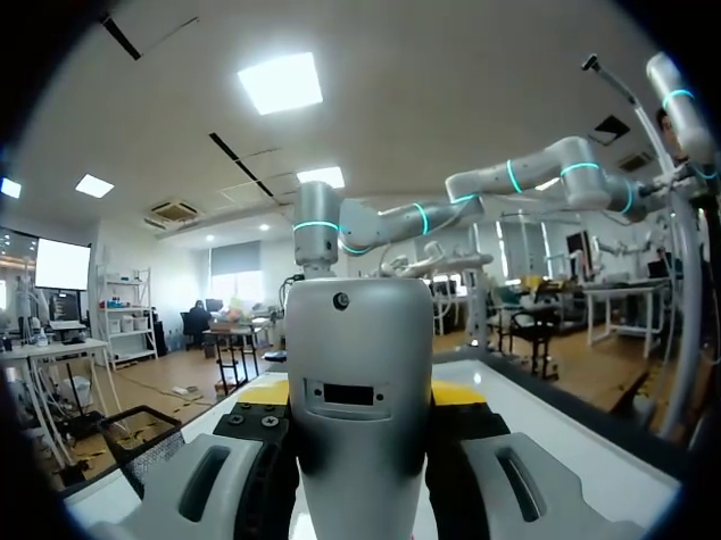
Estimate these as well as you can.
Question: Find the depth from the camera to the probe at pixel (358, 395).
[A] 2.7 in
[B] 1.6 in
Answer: A

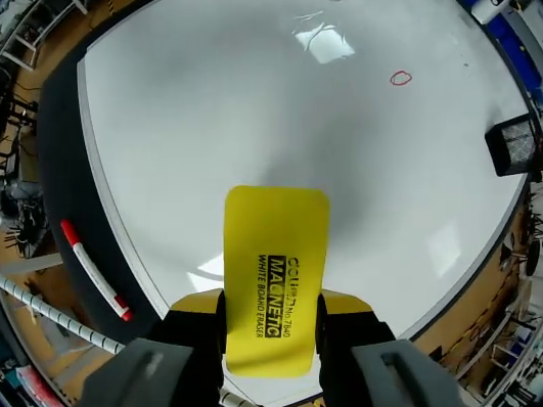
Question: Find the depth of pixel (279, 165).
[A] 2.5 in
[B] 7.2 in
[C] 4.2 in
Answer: B

